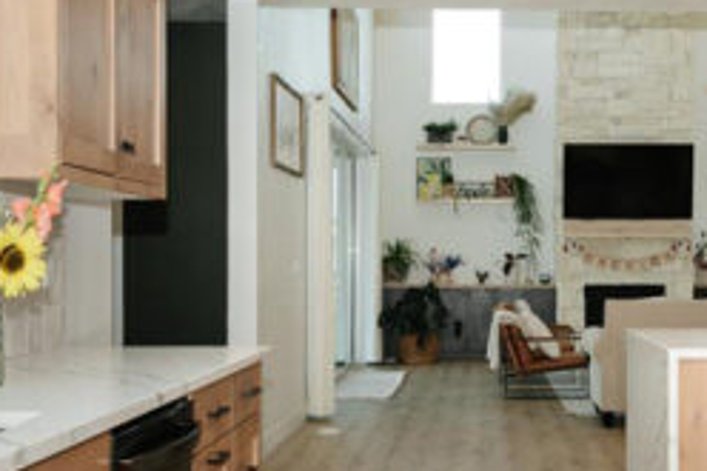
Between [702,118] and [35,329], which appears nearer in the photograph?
[35,329]

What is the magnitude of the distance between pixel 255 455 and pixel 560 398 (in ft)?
17.7

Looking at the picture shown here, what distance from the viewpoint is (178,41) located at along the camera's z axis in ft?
21.3

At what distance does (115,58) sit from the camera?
271cm

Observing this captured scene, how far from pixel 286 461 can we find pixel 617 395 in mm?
2225

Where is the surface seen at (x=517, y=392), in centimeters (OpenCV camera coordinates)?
(136, 130, 854)

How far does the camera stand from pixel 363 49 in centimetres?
1068

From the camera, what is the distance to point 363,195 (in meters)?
10.8

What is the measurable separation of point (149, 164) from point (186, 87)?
3.55 m

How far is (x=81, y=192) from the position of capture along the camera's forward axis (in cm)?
335

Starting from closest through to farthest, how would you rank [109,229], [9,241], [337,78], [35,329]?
[9,241] < [35,329] < [109,229] < [337,78]

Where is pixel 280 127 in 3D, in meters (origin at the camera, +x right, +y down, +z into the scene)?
(-0.42, -0.65, 6.44)

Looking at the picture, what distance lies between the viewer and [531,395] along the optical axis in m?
8.40

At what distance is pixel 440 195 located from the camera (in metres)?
11.2

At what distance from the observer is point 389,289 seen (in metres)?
11.1

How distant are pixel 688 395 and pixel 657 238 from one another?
7.71m

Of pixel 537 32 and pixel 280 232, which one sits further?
pixel 537 32

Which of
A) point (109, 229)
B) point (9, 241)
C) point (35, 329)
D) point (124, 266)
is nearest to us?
point (9, 241)

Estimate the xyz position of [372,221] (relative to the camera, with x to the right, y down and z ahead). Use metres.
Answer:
(0.21, -0.15, 10.80)

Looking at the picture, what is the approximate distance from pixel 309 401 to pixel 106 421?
216 inches

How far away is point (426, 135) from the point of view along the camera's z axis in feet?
37.3

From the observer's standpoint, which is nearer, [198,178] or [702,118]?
[198,178]

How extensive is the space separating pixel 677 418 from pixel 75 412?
197 cm
